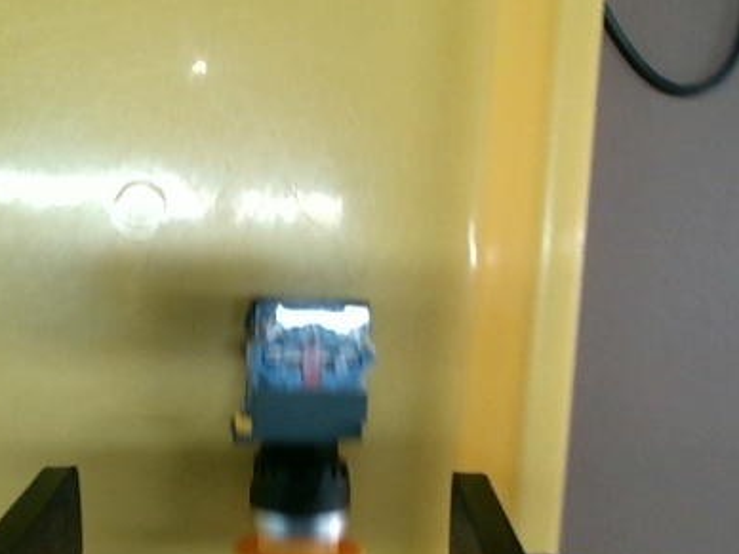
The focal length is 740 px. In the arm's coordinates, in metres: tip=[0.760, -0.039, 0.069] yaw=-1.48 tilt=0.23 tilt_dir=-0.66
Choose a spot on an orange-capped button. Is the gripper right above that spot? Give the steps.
Orange-capped button: pixel (309, 410)
Where the gripper would land: (253, 450)
Offset right in the picture ≈ 0.015 m
Offset up in the picture ≈ 0.013 m
Picture right, in the arm's axes = (cos(yaw), sin(yaw)) = (cos(-1.48), sin(-1.48)) = (0.091, -0.996)
Picture up, in the arm's axes = (-sin(yaw), cos(yaw)) = (0.996, 0.091)
Move = offset right × picture right + offset up × picture up = 0.015 × (0.091, -0.996) + 0.013 × (0.996, 0.091) = (0.014, -0.014) m
New position = tip + move = (0.760, -0.039) + (0.014, -0.014) = (0.774, -0.053) m
Distance to move = √(0.014² + (-0.014)²) = 0.01980 m
Lined up (within 0.02 m)? 0.01980 < 0.02, so yes
